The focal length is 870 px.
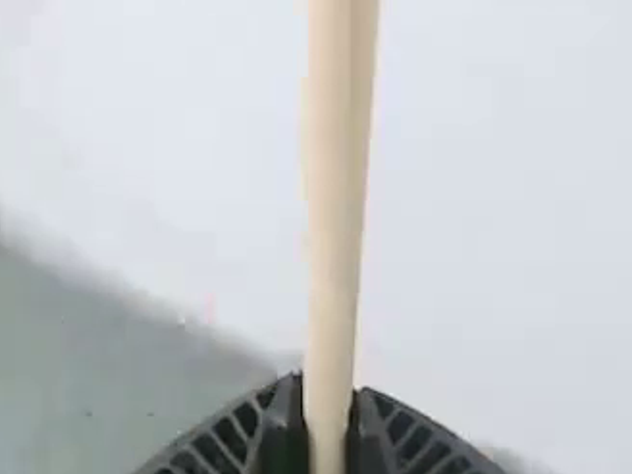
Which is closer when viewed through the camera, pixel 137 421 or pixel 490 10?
pixel 490 10

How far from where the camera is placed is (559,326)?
486mm

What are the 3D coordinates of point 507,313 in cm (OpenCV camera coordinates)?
(11.2, 4.5, 50.1)

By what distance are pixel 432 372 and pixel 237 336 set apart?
134 millimetres

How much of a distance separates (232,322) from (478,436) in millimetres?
184

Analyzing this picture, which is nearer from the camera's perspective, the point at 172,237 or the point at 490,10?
the point at 490,10

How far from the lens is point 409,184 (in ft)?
1.645

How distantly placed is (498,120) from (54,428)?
0.304 meters

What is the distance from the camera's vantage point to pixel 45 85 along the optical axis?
0.630 m

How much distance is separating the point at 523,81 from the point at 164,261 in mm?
309

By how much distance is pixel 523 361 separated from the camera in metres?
0.508

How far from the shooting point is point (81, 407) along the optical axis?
1.730ft

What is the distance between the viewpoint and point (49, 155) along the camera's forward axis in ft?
2.157

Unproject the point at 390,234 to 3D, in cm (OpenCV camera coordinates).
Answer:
(4.5, -0.2, 52.3)

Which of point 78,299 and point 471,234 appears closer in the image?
point 471,234

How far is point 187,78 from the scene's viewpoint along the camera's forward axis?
22.08 inches

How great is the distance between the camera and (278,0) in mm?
503
